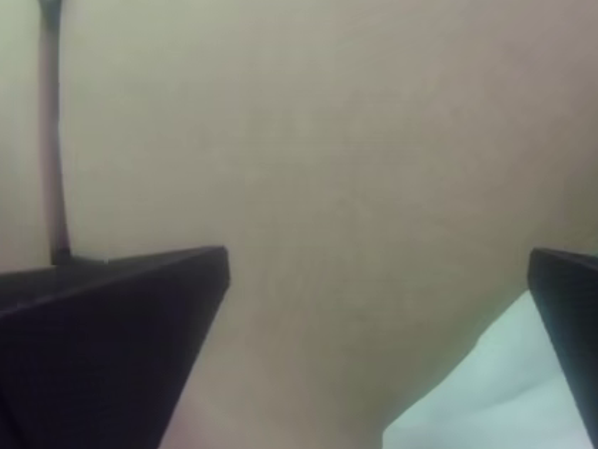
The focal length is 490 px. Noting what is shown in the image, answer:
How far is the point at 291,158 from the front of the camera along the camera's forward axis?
6.59 inches

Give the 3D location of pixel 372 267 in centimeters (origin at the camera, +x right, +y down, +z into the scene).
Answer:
(2.4, 1.4, 16.3)

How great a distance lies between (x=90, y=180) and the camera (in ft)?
0.70

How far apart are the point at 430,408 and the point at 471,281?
0.166 ft

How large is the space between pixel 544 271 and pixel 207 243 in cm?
12.7

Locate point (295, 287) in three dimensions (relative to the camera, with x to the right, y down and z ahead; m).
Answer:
(-0.002, 0.023, 0.176)

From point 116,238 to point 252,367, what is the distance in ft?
0.27

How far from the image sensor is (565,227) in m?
0.13

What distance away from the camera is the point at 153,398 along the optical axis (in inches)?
3.35

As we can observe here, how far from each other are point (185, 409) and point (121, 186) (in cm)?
10.5

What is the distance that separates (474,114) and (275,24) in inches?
2.97

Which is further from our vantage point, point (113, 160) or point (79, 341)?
point (113, 160)

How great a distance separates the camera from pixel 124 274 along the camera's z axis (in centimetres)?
7.8

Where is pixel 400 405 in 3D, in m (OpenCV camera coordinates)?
(0.034, 0.067, 0.169)

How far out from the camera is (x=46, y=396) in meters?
0.06

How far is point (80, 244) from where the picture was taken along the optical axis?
224 millimetres

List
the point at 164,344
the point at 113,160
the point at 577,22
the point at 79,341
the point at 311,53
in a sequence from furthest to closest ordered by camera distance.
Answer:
the point at 113,160, the point at 311,53, the point at 577,22, the point at 164,344, the point at 79,341

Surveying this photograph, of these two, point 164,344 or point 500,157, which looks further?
point 500,157

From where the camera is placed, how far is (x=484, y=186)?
142 mm

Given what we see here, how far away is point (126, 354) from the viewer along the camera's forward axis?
77mm

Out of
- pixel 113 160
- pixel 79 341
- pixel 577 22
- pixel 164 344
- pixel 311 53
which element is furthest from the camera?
pixel 113 160

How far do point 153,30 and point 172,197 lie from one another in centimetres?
6.8

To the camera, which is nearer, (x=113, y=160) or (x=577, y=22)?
(x=577, y=22)
